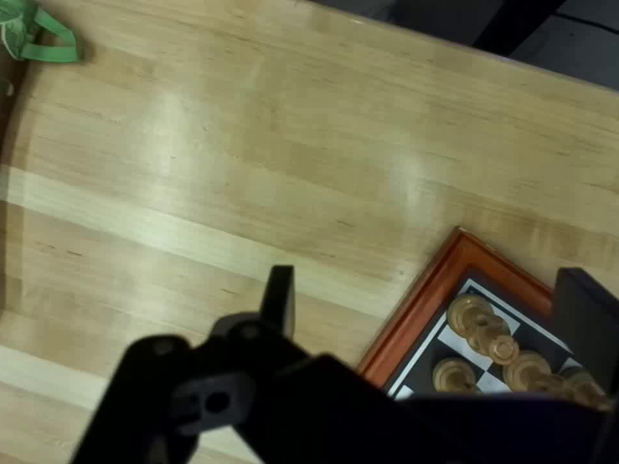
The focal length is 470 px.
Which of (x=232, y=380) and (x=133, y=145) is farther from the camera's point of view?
(x=133, y=145)

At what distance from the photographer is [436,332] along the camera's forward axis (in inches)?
12.53

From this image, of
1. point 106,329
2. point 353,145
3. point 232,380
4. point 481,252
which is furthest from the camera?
point 106,329

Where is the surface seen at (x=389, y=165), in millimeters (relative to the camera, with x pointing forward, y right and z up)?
(336, 57, 48)

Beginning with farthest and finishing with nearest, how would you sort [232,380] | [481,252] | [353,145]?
1. [353,145]
2. [481,252]
3. [232,380]

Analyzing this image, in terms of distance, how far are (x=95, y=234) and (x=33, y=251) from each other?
0.049m

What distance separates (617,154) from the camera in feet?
1.049

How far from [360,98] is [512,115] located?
0.357 ft

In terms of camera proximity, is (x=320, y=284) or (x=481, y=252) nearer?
(x=481, y=252)

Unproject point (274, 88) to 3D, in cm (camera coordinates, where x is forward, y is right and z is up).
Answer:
(34.2, -2.5, 10.3)

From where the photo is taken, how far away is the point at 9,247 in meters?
0.367

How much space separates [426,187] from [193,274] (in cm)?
18.1

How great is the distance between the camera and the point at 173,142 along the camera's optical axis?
0.351m

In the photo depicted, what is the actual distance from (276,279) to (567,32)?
1.188 m

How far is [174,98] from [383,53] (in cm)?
15.4

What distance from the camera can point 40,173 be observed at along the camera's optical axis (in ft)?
1.188

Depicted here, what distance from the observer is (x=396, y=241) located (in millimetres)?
337

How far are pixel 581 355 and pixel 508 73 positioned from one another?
0.247 metres

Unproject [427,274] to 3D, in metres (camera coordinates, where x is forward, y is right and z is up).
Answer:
(0.327, 0.083, -0.030)

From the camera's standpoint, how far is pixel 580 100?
0.321 metres

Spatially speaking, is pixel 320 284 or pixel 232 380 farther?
pixel 320 284

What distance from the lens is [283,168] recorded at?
344 mm

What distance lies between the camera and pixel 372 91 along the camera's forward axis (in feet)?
1.100
